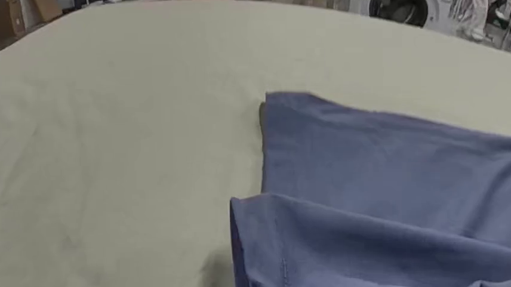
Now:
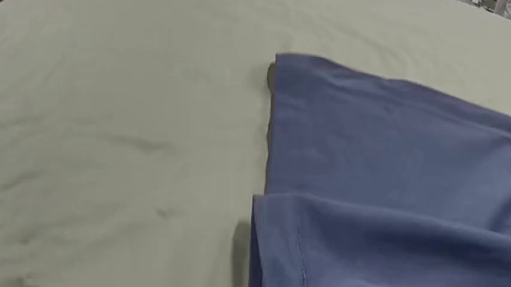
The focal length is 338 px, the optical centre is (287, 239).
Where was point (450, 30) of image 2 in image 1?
[459, 94]
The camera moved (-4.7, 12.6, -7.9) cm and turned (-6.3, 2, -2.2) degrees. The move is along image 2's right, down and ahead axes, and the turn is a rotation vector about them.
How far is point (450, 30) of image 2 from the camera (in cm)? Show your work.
Same point in image 1: (459, 94)
Lens distortion: too large to triangulate
Estimated depth: about 47.6 cm
